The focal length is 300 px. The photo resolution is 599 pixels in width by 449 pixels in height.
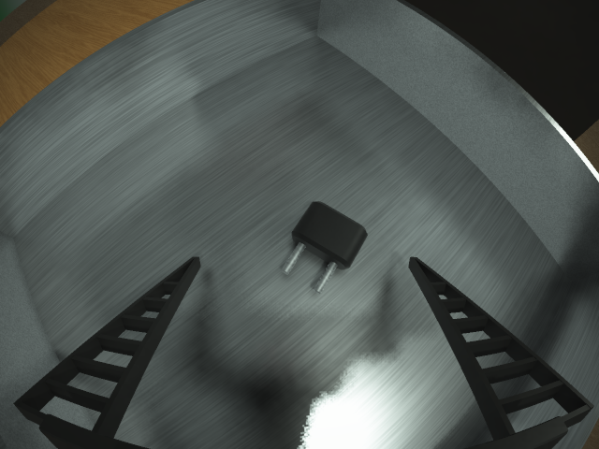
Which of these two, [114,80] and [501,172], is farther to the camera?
[501,172]

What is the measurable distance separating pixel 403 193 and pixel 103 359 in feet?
0.67

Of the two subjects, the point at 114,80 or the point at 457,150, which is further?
the point at 457,150

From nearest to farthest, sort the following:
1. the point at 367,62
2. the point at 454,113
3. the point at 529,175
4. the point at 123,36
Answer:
the point at 123,36 → the point at 529,175 → the point at 454,113 → the point at 367,62

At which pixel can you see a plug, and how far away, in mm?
(327, 239), 152 mm

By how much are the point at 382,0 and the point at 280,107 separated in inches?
4.17

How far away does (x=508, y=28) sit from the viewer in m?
0.34

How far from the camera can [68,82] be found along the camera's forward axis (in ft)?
0.40

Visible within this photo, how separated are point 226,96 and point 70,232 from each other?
144mm

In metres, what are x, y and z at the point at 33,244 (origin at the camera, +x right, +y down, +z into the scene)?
(-0.185, 0.014, 0.154)

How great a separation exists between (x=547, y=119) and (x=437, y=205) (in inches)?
3.56

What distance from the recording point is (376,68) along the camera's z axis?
213 millimetres

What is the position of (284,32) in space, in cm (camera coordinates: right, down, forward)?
(-1.2, -15.3, 20.9)

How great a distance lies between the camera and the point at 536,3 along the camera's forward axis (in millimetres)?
269

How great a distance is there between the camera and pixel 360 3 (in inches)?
6.95

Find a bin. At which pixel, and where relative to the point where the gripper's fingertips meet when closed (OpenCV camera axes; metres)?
[230, 189], offset (-0.043, -0.040, 0.029)

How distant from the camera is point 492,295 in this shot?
0.529 feet

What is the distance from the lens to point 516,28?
0.33m

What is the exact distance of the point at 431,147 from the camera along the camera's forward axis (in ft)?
0.65
